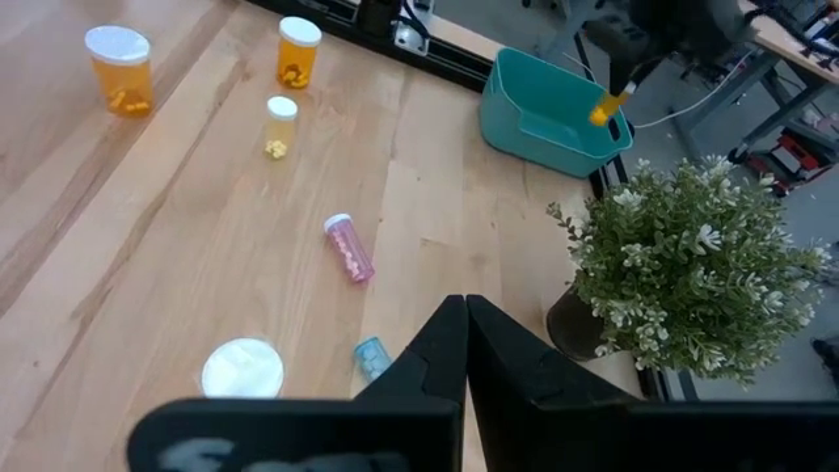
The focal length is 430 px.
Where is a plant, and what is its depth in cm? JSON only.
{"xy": [695, 274], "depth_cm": 28.3}
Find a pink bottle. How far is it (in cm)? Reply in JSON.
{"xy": [338, 228], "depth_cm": 38.8}
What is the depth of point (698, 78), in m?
3.569
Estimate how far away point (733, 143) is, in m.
3.030
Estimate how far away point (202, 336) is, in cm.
31.2
